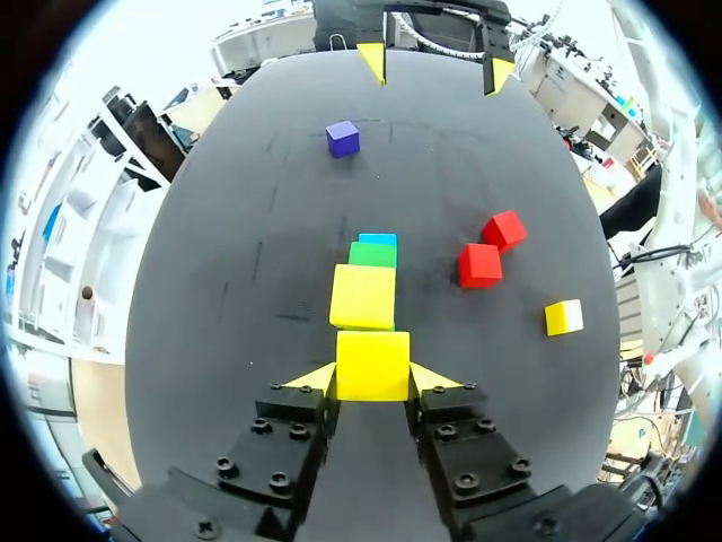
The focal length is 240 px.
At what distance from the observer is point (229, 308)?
201 mm

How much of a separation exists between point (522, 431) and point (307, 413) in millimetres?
222

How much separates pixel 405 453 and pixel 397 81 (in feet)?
1.74

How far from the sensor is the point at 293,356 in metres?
0.19

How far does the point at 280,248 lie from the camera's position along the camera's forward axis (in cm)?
22.0

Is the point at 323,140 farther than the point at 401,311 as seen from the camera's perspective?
Yes

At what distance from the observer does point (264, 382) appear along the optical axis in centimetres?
18.0

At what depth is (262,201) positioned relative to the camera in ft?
0.78

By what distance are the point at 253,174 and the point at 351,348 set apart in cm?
26.0

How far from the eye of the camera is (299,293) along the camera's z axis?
0.676 feet

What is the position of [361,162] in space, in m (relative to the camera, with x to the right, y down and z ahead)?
(-0.012, -0.132, 0.254)

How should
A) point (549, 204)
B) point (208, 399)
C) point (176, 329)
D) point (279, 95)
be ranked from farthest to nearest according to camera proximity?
point (279, 95), point (549, 204), point (176, 329), point (208, 399)

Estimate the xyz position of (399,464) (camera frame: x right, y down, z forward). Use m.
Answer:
(0.024, 0.163, 0.157)

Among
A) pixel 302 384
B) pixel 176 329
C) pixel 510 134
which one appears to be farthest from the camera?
pixel 510 134

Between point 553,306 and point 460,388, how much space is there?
18.3cm

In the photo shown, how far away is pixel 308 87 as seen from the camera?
1.058 feet

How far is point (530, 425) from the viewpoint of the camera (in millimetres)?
161

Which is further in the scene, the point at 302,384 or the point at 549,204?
the point at 549,204

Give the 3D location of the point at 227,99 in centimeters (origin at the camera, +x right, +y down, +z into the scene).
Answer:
(-63.3, -77.3, 67.8)

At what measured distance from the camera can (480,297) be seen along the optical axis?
204 millimetres

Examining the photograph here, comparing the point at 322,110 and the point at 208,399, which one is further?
the point at 322,110

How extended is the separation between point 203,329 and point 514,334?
0.31 meters

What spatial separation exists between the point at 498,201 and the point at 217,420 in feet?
1.25
